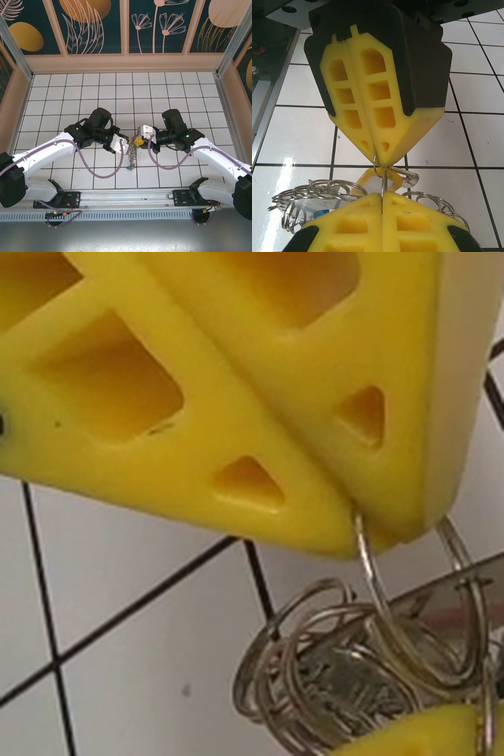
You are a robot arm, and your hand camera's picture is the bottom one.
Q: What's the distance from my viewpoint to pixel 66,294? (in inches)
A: 3.5 in
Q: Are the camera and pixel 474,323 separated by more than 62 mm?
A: yes
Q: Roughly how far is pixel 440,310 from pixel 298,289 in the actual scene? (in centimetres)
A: 1.4 cm
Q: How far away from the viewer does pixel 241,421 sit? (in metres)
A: 0.090 m
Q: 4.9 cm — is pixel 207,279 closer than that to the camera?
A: no
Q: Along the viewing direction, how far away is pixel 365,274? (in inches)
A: 3.1 in
